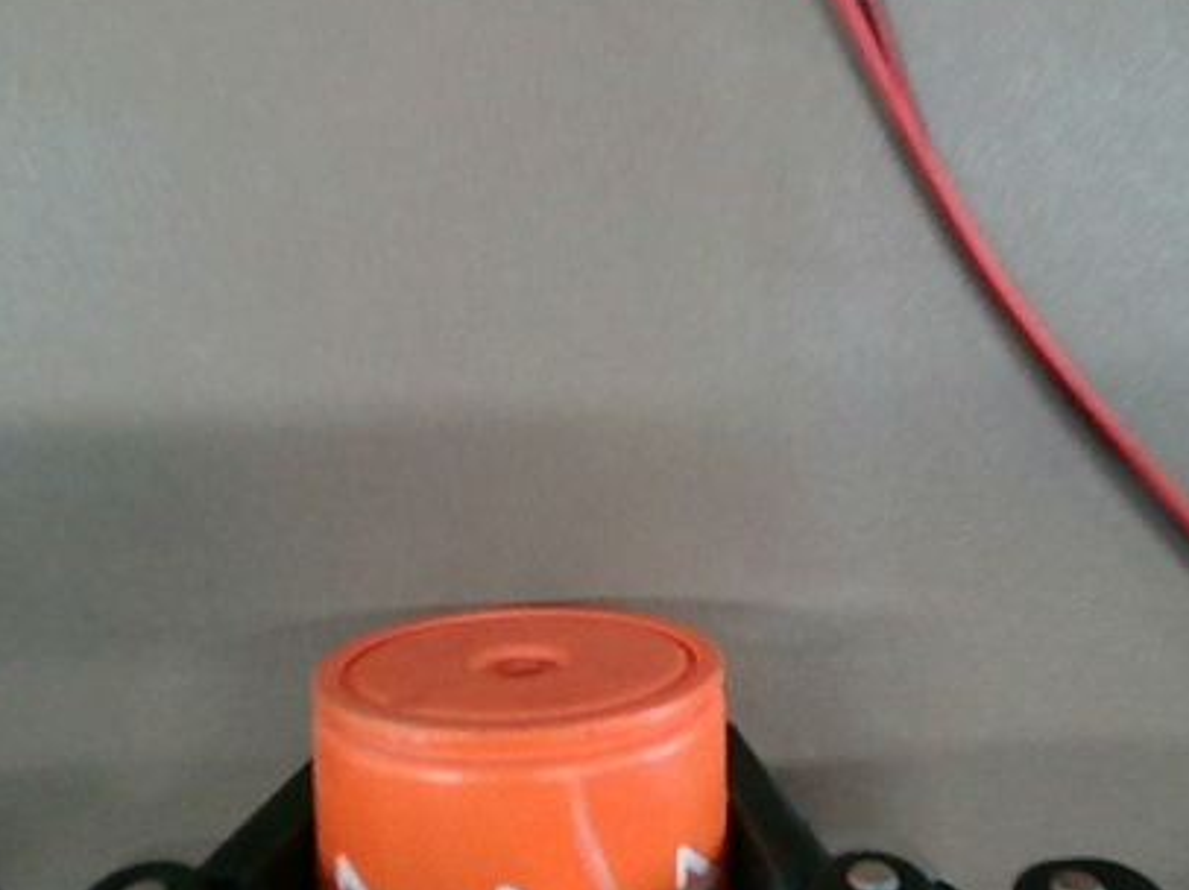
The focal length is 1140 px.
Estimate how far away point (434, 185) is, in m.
0.160
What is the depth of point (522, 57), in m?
0.160
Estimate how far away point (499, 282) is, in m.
0.161
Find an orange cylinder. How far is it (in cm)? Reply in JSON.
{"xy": [522, 759], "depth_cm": 10.6}
